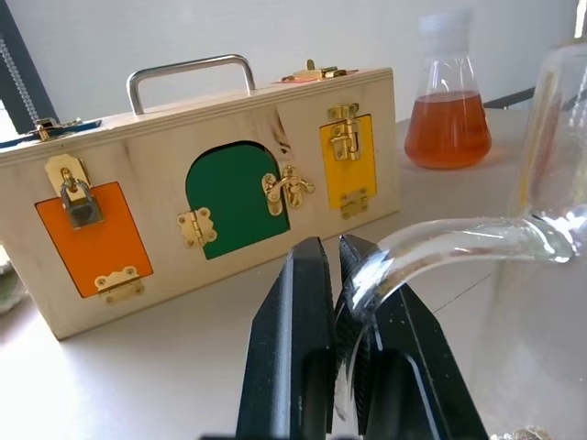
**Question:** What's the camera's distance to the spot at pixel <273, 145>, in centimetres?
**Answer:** 26.0cm.

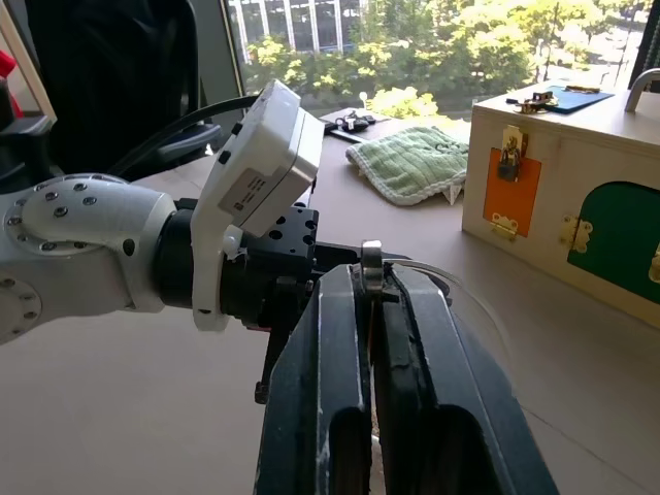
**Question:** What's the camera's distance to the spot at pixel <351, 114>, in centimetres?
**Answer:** 72.0cm.

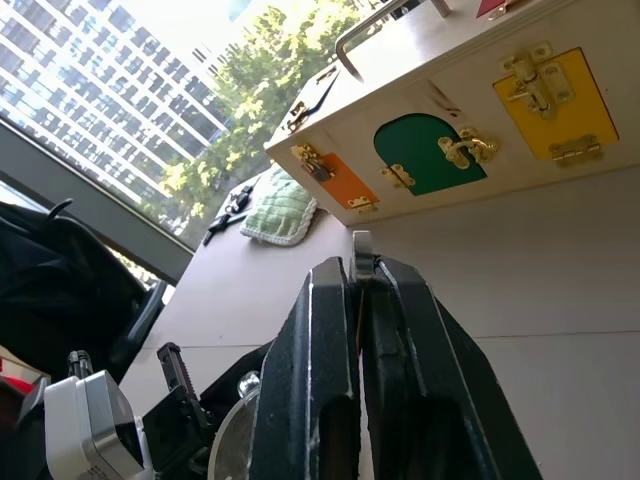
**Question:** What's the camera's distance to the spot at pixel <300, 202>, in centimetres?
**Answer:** 50.1cm.

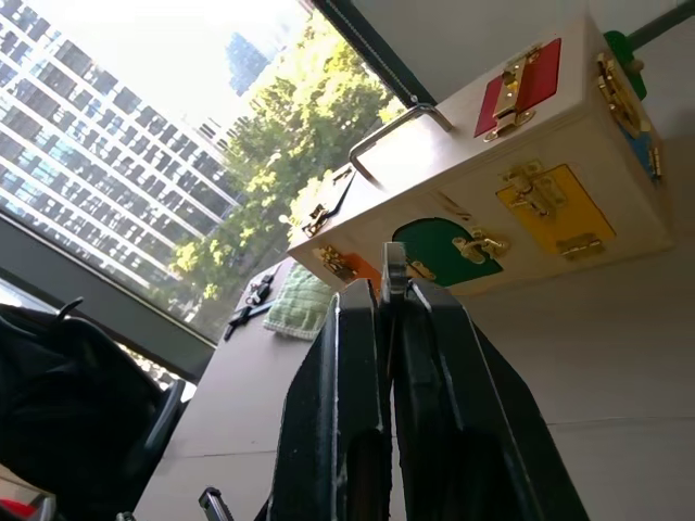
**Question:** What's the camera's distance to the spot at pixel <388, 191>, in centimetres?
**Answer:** 32.2cm.

